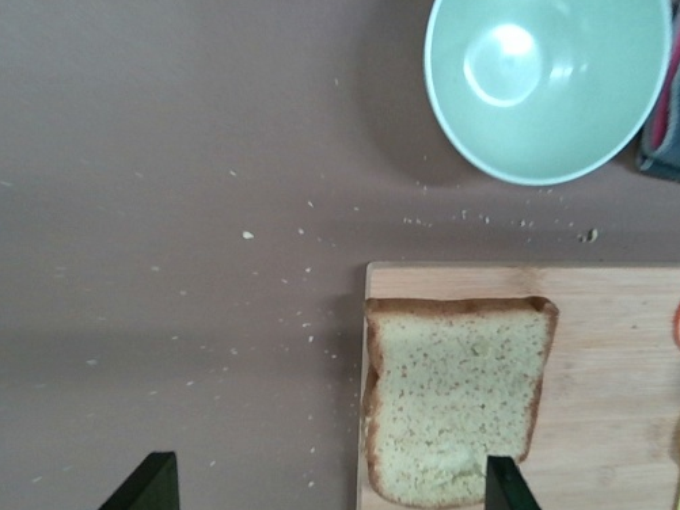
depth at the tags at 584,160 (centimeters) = not in frame
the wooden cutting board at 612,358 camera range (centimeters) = 33.3
